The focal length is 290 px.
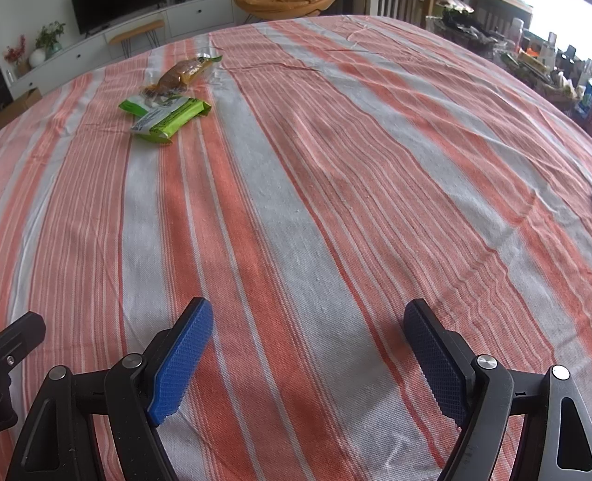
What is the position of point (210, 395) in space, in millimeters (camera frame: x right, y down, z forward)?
(-35, 63, 101)

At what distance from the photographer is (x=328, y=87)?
24.1 centimetres

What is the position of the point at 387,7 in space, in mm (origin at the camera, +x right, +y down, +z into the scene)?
(664, -1710, 1526)

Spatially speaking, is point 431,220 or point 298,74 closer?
point 431,220

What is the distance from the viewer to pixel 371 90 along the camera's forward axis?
0.24 metres

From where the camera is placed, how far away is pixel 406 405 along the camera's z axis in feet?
0.31

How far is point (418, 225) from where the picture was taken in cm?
14.5

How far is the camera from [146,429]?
0.05m

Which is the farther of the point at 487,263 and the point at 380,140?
the point at 380,140

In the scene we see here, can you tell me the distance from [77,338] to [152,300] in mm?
52

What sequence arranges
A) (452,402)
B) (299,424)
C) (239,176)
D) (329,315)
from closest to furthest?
(452,402) < (299,424) < (329,315) < (239,176)

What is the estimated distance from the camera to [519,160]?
0.18 meters

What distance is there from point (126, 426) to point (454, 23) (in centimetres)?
90.7

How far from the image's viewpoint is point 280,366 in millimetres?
108

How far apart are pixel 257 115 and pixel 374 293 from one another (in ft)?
0.55

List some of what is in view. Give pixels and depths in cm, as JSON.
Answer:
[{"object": "pastry bag", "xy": [181, 73], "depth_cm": 24.4}, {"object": "green pack", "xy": [168, 116], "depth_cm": 20.0}]

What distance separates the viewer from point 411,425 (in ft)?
0.29

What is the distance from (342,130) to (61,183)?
0.796 ft
